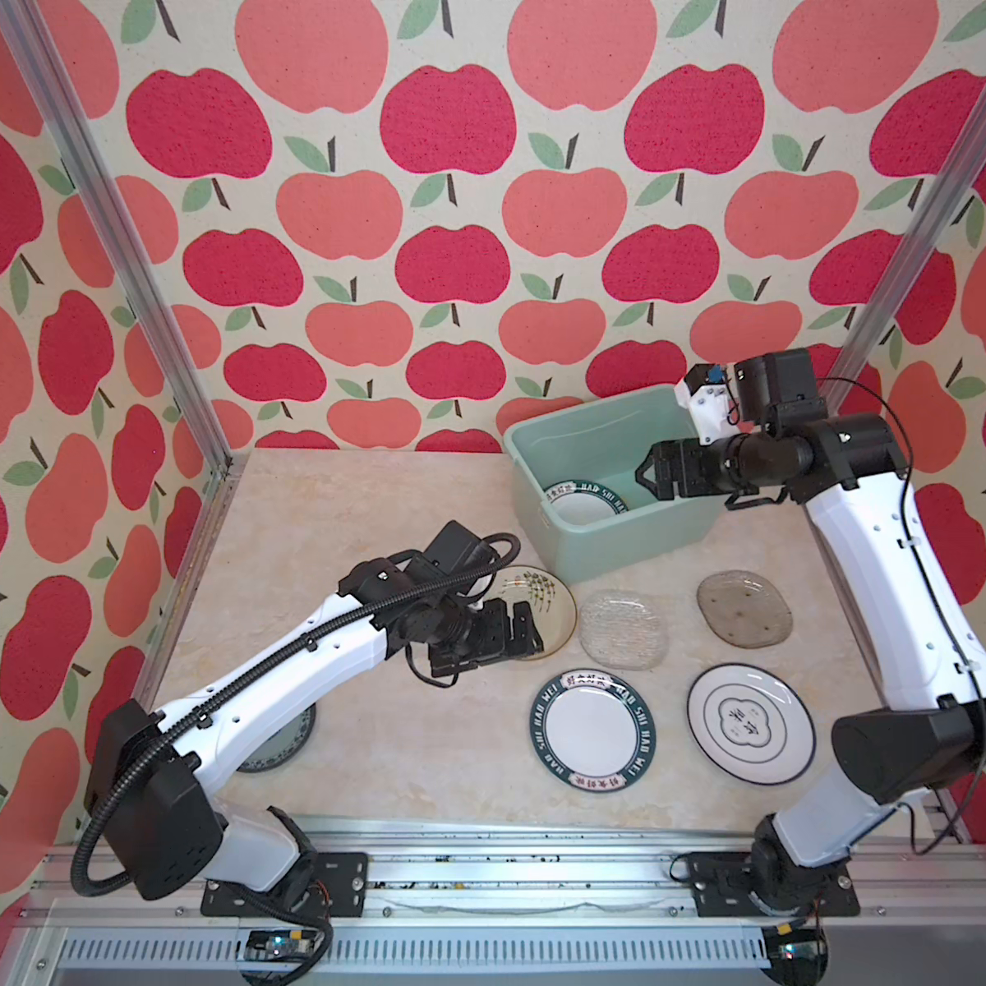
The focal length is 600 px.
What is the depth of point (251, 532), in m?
1.12
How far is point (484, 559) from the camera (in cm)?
61.9
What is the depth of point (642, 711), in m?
0.89
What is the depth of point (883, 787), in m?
0.47
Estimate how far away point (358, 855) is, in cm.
77.4
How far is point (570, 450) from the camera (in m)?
1.06
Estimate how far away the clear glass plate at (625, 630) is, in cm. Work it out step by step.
Edge pixels: (625, 587), (625, 673)
Physical size ≈ 14.4 cm
Apparent size = 673 - 587 = 86 px
Depth = focal length · physical size / apparent size = 600 · 14.4 / 86 = 100.5 cm
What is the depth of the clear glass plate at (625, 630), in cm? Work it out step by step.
Edge pixels: (578, 630), (672, 630)
Physical size ≈ 15.1 cm
Apparent size = 672 - 578 = 94 px
Depth = focal length · physical size / apparent size = 600 · 15.1 / 94 = 96.4 cm
